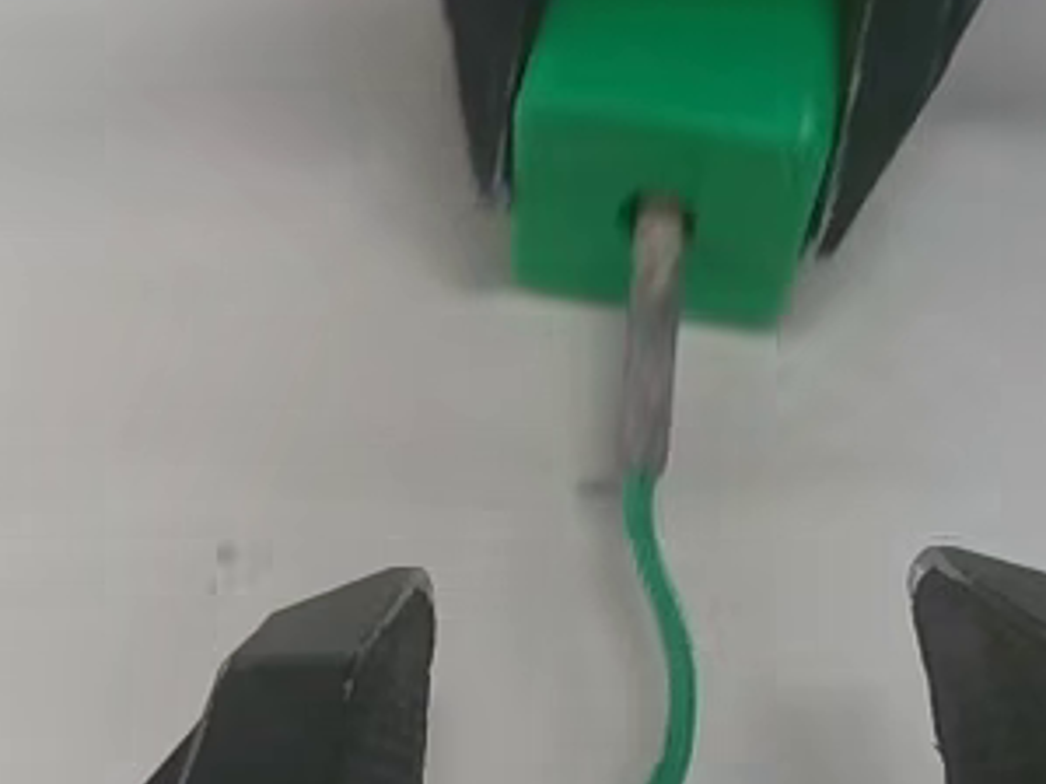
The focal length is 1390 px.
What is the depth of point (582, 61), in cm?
12.4
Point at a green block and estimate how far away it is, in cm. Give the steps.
Location: (680, 78)
Opposite edges: (523, 87), (830, 139)
Size in the image = √((830 - 523)² + (139 - 87)²) = 311 px
Physical size ≈ 2.8 cm
Depth = focal length × physical size / size in the image = 1390 × 2.8 / 311 = 12.5 cm
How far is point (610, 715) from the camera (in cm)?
11.6
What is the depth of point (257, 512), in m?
0.127
